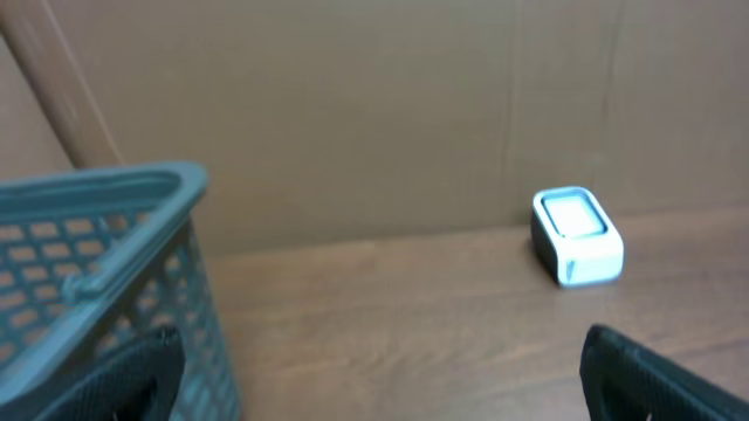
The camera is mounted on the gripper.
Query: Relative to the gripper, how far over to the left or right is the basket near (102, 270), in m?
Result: left 0.133
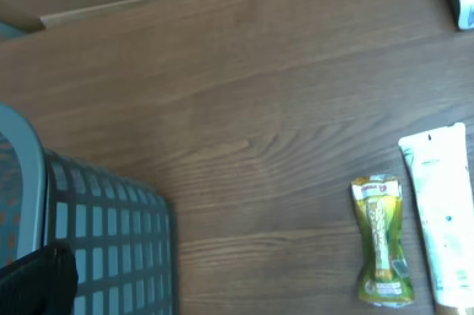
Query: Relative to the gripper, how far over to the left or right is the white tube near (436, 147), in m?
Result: right 0.176
